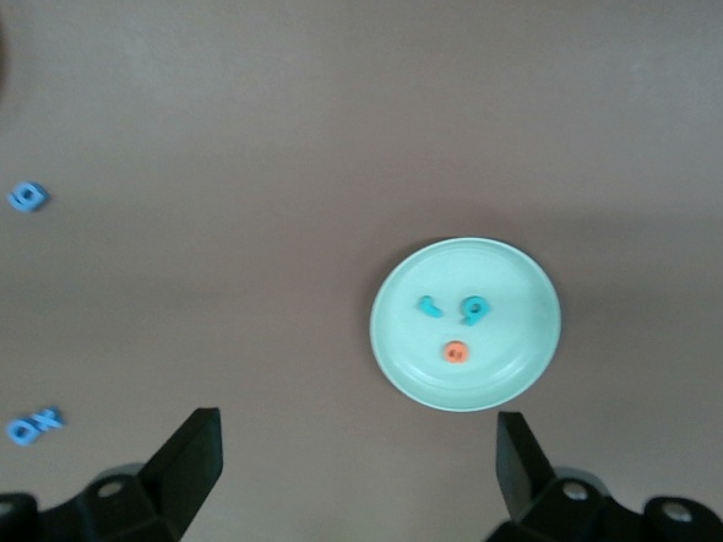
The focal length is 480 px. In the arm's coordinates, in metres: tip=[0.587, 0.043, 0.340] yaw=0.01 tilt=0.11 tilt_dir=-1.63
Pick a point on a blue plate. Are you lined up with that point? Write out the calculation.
Blue plate: pixel (467, 312)
Where the gripper would land: (383, 232)
Offset right in the picture ≈ 0.088 m
Offset up in the picture ≈ -0.087 m
Picture right, in the arm's axes = (cos(yaw), sin(yaw)) = (cos(0.01), sin(0.01)) = (1.000, 0.010)
Picture up, in the arm's axes = (-sin(yaw), cos(yaw)) = (-0.010, 1.000)
Move = offset right * picture right + offset up * picture up = 0.088 * (1.000, 0.010) + (-0.087) * (-0.010, 1.000) = (0.089, -0.086) m
New position = tip + move = (0.587, 0.043) + (0.089, -0.086) = (0.676, -0.043) m
Distance to move = sqrt(0.089^2 + (-0.086)^2) = 0.124 m
Lined up (within 0.02 m)? 0.124 >= 0.02, so no
